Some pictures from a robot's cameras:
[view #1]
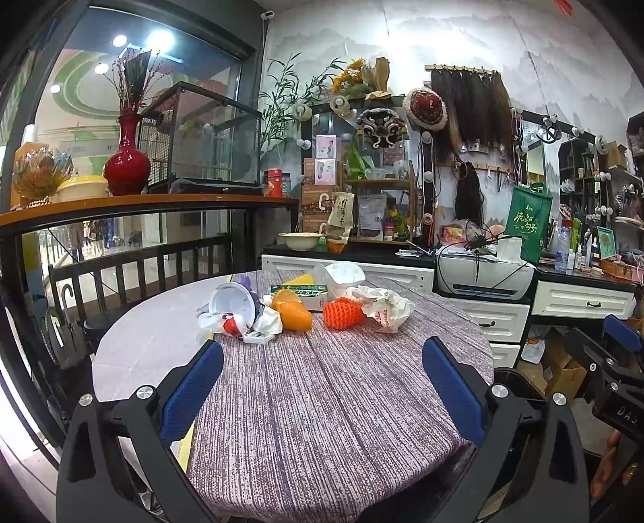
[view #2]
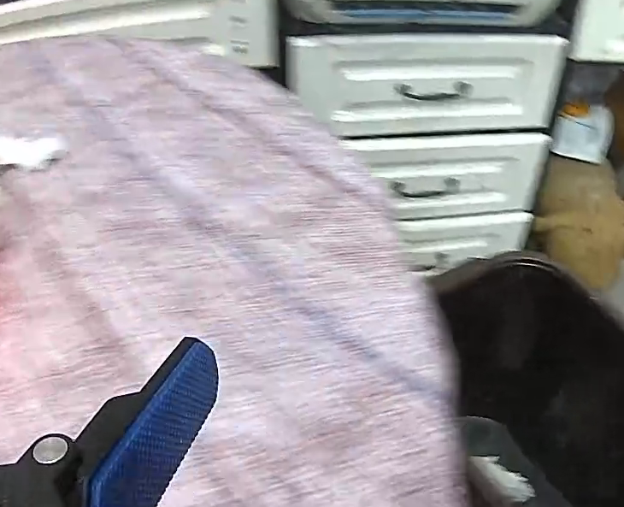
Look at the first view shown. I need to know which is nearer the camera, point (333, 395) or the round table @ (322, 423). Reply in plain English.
When point (333, 395) and the round table @ (322, 423) are compared by distance to the camera, the closer is the round table @ (322, 423).
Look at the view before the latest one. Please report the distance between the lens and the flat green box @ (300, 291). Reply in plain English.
The flat green box @ (300, 291) lies at roughly 492 millimeters from the camera.
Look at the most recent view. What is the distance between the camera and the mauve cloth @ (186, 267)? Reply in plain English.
Along the camera's viewing axis, the mauve cloth @ (186, 267) is 266 millimeters out.
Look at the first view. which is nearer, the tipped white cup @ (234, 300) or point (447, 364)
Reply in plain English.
Checking the tipped white cup @ (234, 300) against point (447, 364), the one with less depth is point (447, 364).
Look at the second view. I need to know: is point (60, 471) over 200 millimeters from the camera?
nope
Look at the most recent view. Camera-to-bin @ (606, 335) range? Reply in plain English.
The bin @ (606, 335) lies at roughly 425 millimeters from the camera.
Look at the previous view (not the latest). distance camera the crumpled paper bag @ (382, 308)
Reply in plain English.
Along the camera's viewing axis, the crumpled paper bag @ (382, 308) is 390 millimeters out.
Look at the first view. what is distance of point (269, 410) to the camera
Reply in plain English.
From where the picture was taken, point (269, 410) is about 232 millimeters away.
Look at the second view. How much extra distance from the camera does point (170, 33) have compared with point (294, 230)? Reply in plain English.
Depth-wise, point (170, 33) exceeds point (294, 230) by 389 millimeters.
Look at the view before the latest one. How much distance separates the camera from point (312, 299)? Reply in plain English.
The camera is separated from point (312, 299) by 483 millimeters.
